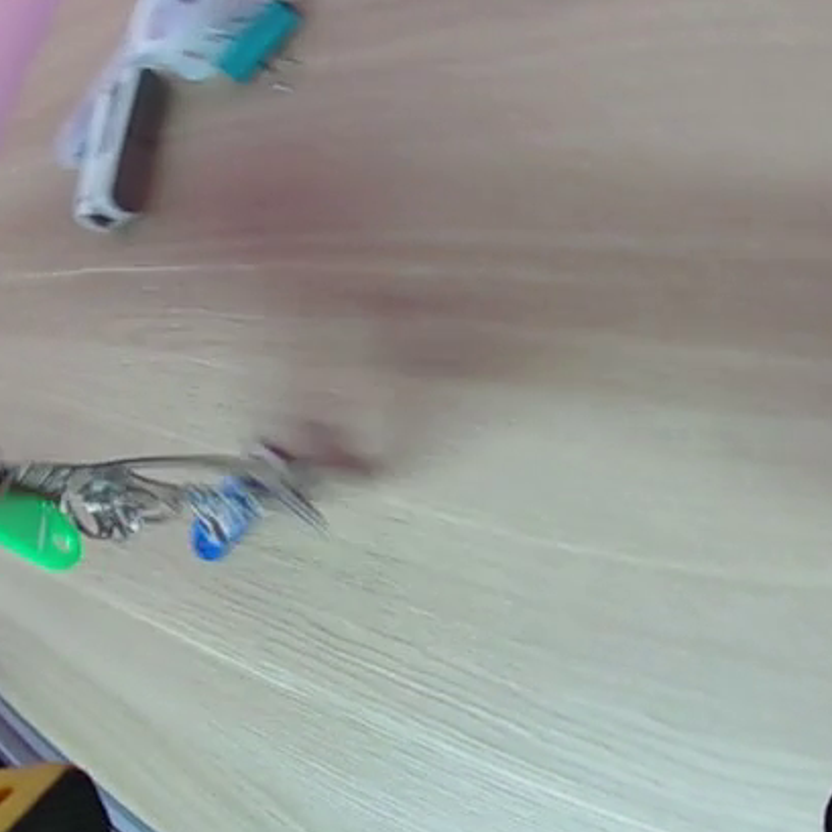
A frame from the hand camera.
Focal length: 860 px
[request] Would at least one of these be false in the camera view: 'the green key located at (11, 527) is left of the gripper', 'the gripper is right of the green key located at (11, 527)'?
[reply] no
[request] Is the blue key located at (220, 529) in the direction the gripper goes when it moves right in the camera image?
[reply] no
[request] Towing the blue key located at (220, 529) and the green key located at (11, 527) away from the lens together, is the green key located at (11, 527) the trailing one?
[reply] yes
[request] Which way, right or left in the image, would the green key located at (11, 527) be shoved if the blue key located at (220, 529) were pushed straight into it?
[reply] left
